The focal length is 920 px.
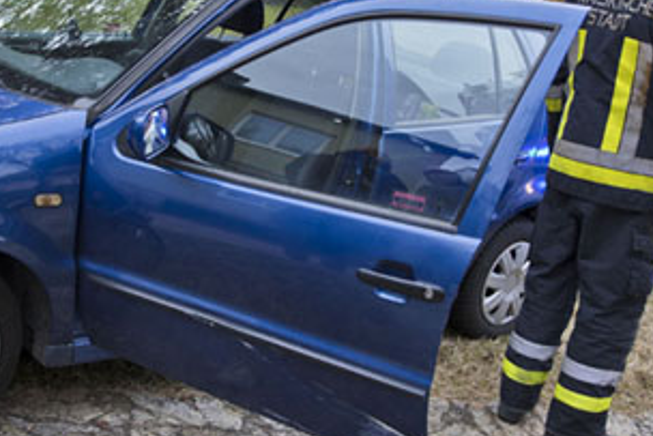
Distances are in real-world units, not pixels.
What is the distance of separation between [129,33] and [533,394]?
1964mm

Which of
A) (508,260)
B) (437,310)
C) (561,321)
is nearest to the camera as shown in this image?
(437,310)

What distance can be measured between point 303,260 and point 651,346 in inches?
110

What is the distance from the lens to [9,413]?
3117 mm

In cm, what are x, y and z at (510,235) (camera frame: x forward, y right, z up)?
(414, 81, -7)

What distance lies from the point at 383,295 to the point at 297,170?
0.46 metres

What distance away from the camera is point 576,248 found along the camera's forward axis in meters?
3.24

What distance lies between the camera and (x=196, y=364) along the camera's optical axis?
9.47 feet

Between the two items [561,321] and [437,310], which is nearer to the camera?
[437,310]

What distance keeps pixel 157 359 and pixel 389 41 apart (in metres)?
1.28

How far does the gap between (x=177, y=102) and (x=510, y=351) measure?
154 centimetres

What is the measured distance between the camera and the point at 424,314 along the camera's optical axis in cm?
267

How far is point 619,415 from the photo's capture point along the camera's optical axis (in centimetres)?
408

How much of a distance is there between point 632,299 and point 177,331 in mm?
1509

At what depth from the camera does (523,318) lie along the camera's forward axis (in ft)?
11.0

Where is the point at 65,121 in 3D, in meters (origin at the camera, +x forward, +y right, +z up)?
(2.83, -0.82, 0.30)

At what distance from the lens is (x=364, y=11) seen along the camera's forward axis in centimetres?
295

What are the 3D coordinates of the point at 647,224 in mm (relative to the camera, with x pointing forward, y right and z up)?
(3117, 1054, -18)

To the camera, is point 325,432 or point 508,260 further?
point 508,260

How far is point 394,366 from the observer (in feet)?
9.00

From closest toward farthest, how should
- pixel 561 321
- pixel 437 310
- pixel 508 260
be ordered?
pixel 437 310 < pixel 561 321 < pixel 508 260

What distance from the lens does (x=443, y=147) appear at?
2907mm
